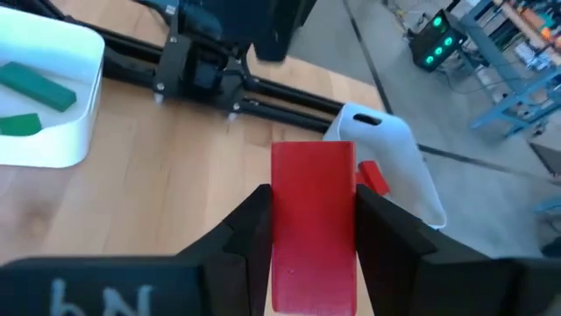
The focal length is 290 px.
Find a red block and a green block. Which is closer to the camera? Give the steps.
Red block: at (312, 166), depth ≈ 9.8 cm
Green block: at (20, 78), depth ≈ 31.6 cm
Comparison: 9.8 < 31.6
Answer: red block
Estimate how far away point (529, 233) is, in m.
2.071
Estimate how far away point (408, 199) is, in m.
0.451
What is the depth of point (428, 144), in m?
2.179
